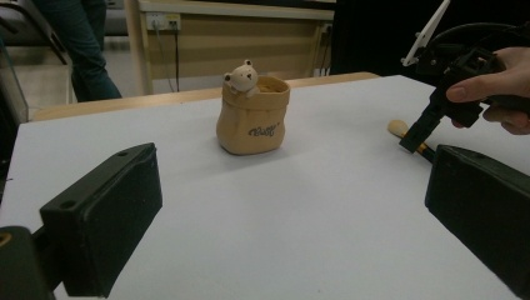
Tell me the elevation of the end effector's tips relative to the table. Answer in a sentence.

I'd estimate 0.118 m.

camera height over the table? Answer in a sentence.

The camera is at 0.176 m.

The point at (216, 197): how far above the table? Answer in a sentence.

It's 0.000 m up.

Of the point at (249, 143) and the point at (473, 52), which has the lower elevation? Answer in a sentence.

It's the point at (249, 143).

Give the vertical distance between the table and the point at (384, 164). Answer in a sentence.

Its height is 0.000 m.

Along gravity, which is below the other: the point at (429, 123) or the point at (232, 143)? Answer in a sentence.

It's the point at (232, 143).

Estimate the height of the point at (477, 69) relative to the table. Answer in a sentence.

It's 0.121 m up.

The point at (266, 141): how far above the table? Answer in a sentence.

Its height is 0.020 m.

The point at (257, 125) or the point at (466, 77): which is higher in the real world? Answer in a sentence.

The point at (466, 77) is higher.

